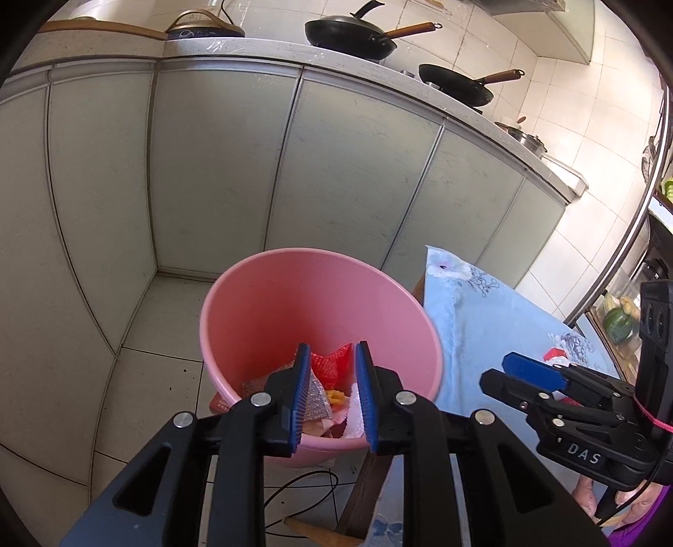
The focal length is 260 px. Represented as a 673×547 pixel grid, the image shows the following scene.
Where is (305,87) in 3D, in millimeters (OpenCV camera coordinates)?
(-69, -464, 476)

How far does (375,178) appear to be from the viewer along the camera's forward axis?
662 millimetres

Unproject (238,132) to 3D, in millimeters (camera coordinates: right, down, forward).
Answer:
(-236, -377, 526)

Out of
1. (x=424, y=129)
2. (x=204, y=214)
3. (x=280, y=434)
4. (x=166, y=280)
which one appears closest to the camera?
(x=280, y=434)

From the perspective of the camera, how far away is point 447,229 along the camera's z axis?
803mm

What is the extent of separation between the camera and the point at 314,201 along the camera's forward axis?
0.691 m

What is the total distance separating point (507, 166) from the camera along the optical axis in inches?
25.65

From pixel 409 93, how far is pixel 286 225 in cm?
50.1

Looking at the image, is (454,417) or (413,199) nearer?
(454,417)

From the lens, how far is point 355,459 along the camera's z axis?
1.795ft

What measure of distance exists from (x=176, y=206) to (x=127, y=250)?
19.3 cm

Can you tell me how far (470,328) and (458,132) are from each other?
592 millimetres

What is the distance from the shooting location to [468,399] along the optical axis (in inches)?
8.29

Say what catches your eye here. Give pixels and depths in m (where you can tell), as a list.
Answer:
- pink bin (294, 303): 0.331 m
- metal rack (639, 219)
- black cable (303, 492)

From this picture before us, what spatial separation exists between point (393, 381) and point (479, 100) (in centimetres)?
106.4

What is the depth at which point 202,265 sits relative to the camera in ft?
2.544

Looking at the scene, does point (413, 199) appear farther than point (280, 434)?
Yes
